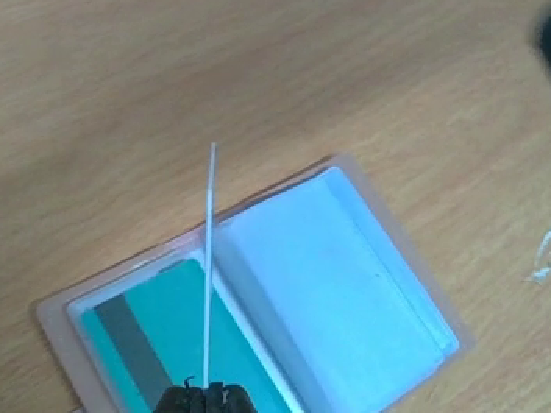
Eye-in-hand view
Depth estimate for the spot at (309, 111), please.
0.309 m
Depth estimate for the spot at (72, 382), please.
0.216 m
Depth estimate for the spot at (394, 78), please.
0.336 m
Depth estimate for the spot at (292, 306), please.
0.249 m
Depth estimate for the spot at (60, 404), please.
0.215 m
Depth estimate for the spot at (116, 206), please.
0.255 m
